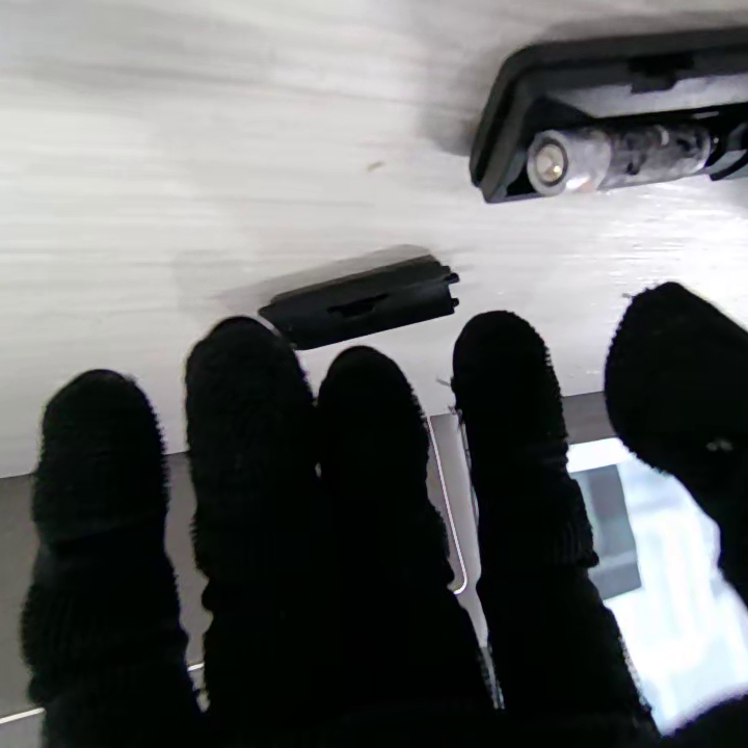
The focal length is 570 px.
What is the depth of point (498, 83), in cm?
9.7
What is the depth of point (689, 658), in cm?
57.6
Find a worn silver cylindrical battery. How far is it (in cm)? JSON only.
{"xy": [588, 159], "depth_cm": 9.9}
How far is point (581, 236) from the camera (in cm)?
17.7
